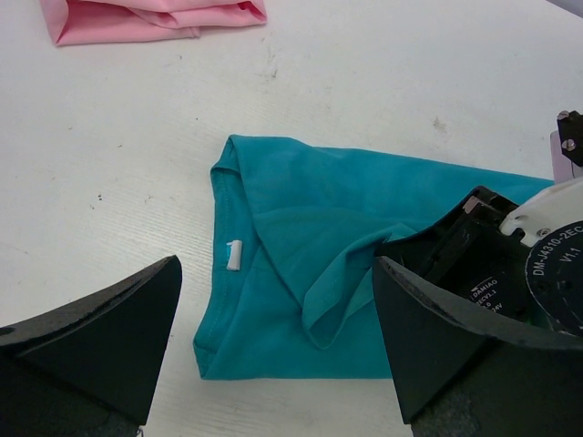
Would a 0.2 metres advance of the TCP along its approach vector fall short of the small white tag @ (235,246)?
No
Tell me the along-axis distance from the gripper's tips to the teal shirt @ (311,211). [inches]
Roughly 5.5 inches
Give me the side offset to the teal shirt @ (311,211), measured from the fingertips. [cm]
Right: 2.3 centimetres
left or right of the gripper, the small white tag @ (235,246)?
Left
